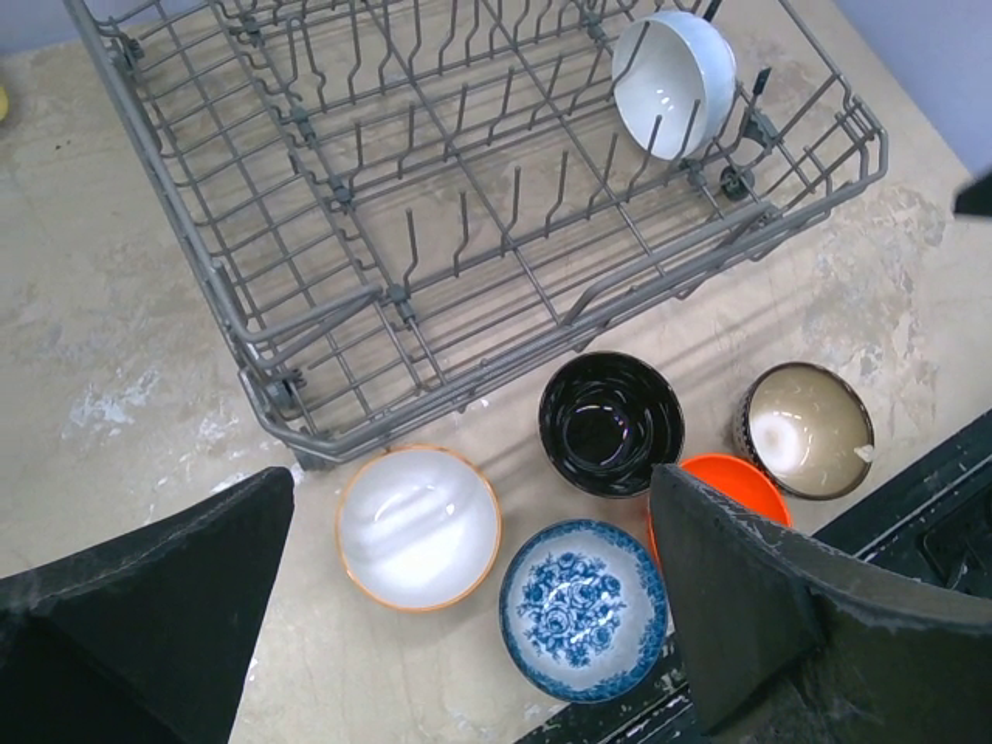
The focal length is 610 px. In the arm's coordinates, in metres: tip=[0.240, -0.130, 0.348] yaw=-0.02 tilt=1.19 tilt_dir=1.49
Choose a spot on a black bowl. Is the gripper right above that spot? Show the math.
Black bowl: at (611, 422)
Going straight down, the gripper lands at: (427, 558)
Gap right in the picture ≈ 0.146 m
Gap up in the picture ≈ 0.107 m
Picture right, in the arm's axes = (cos(yaw), sin(yaw)) = (cos(-0.02), sin(-0.02)) = (1.000, -0.020)
Picture up, in the arm's axes = (-sin(yaw), cos(yaw)) = (0.020, 1.000)
Move = gap right * picture right + gap up * picture up = 0.146 * (1.000, -0.020) + 0.107 * (0.020, 1.000) = (0.148, 0.104) m
New position = tip + move = (0.240, -0.130) + (0.148, 0.104) = (0.388, -0.026) m
Length of the move = sqrt(0.148^2 + 0.104^2) = 0.181 m
Lined up (within 0.02 m)? 0.181 >= 0.02, so no
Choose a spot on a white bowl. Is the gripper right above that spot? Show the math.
White bowl: at (419, 512)
Going straight down, the gripper lands at: (427, 558)
Gap right in the picture ≈ -0.008 m
Gap up in the picture ≈ 0.033 m
Picture right, in the arm's axes = (cos(yaw), sin(yaw)) = (cos(-0.02), sin(-0.02)) = (1.000, -0.020)
Picture up, in the arm's axes = (-sin(yaw), cos(yaw)) = (0.020, 1.000)
Move = gap right * picture right + gap up * picture up = -0.008 * (1.000, -0.020) + 0.033 * (0.020, 1.000) = (-0.007, 0.033) m
New position = tip + move = (0.240, -0.130) + (-0.007, 0.033) = (0.233, -0.097) m
Length of the move = sqrt((-0.007)^2 + 0.033^2) = 0.034 m
Lined up (within 0.02 m)? 0.034 >= 0.02, so no
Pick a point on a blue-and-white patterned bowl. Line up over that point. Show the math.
Blue-and-white patterned bowl: at (583, 608)
Going straight down, the gripper lands at: (427, 558)
Gap right in the picture ≈ 0.119 m
Gap up in the picture ≈ -0.036 m
Picture right, in the arm's axes = (cos(yaw), sin(yaw)) = (cos(-0.02), sin(-0.02)) = (1.000, -0.020)
Picture up, in the arm's axes = (-sin(yaw), cos(yaw)) = (0.020, 1.000)
Move = gap right * picture right + gap up * picture up = 0.119 * (1.000, -0.020) + (-0.036) * (0.020, 1.000) = (0.118, -0.038) m
New position = tip + move = (0.240, -0.130) + (0.118, -0.038) = (0.358, -0.168) m
Length of the move = sqrt(0.118^2 + (-0.038)^2) = 0.124 m
Lined up already (within 0.02 m)? 0.124 >= 0.02, so no
